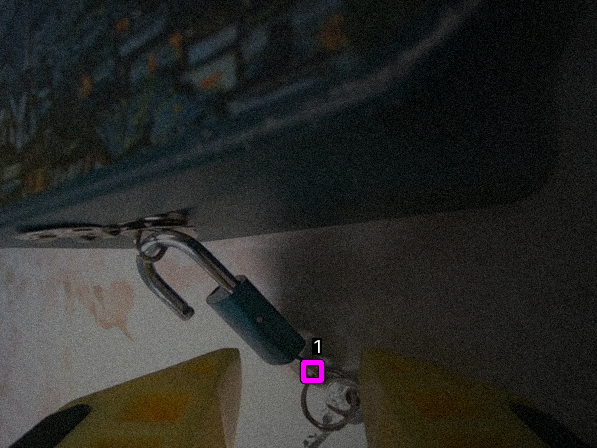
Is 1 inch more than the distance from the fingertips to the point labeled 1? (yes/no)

yes

